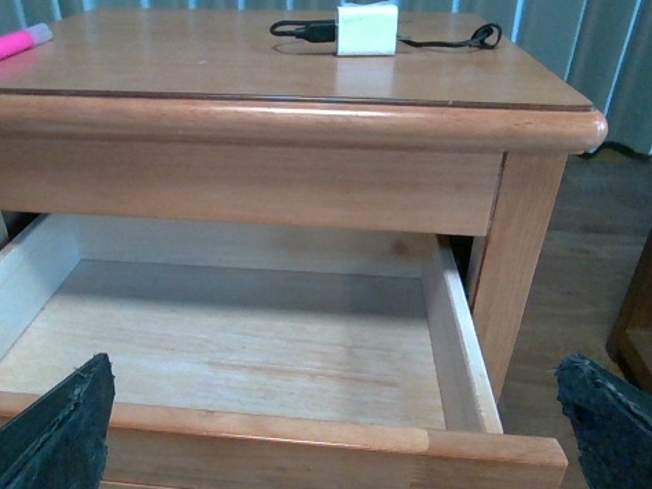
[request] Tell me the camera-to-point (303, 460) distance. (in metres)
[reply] 0.239
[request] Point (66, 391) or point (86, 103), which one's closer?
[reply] point (66, 391)
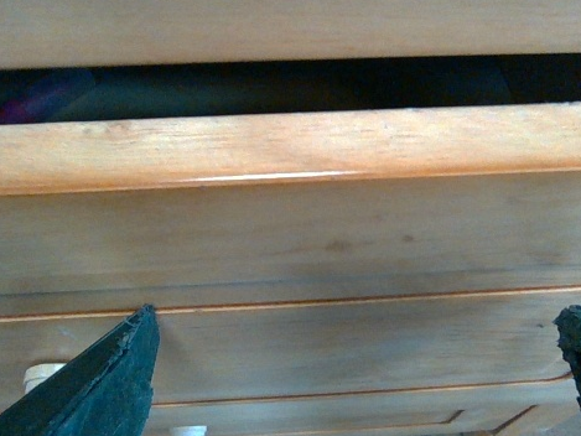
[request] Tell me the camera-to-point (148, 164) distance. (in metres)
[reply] 0.075
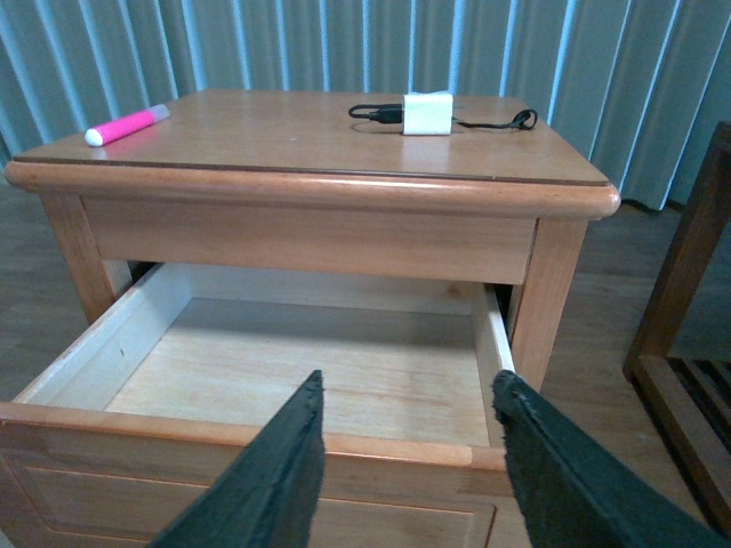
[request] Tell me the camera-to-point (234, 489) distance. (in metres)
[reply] 0.065
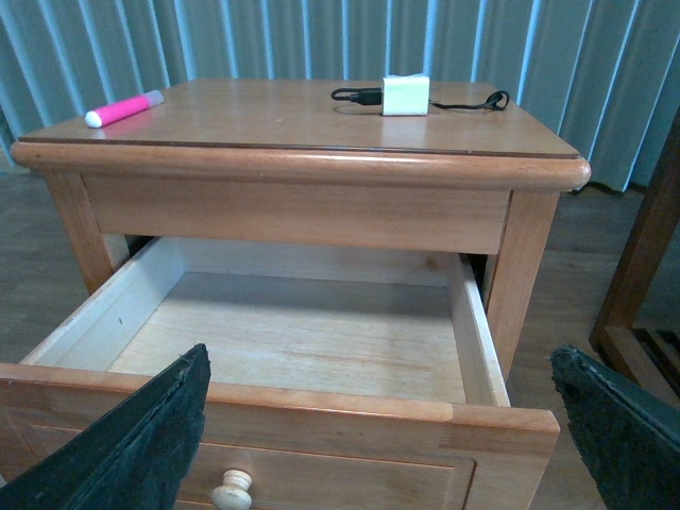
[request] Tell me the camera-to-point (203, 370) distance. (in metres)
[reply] 0.096
